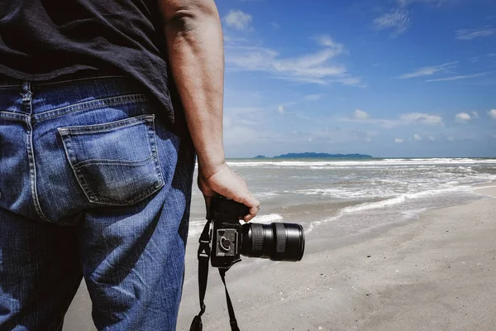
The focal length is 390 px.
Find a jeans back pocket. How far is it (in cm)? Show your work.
Location: (115, 160)
Edge pixels: (62, 141), (162, 175)
Size in pixels = √((162 − 62)² + (175 − 141)²) = 106 px
Real size ≈ 15.9 cm
Depth = focal length × real size / size in pixels = 390 × 15.9 / 106 = 58.5 cm
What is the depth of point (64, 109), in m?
0.58
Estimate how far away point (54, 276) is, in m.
0.67
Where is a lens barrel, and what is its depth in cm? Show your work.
Location: (274, 241)
Edge pixels: (241, 239), (304, 243)
Size in pixels = √((304 − 241)² + (243 − 239)²) = 63 px
Real size ≈ 13.2 cm
Depth = focal length × real size / size in pixels = 390 × 13.2 / 63 = 81.7 cm
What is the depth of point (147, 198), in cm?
61.7
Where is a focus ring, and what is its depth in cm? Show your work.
Location: (257, 237)
Edge pixels: (256, 223), (256, 254)
Size in pixels = 254 − 223 = 31 px
Real size ≈ 6.5 cm
Depth = focal length × real size / size in pixels = 390 × 6.5 / 31 = 81.8 cm
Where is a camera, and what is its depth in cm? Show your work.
Location: (250, 237)
Edge pixels: (212, 227), (304, 248)
Size in pixels = √((304 − 212)² + (248 − 227)²) = 94 px
Real size ≈ 19.3 cm
Depth = focal length × real size / size in pixels = 390 × 19.3 / 94 = 80.1 cm
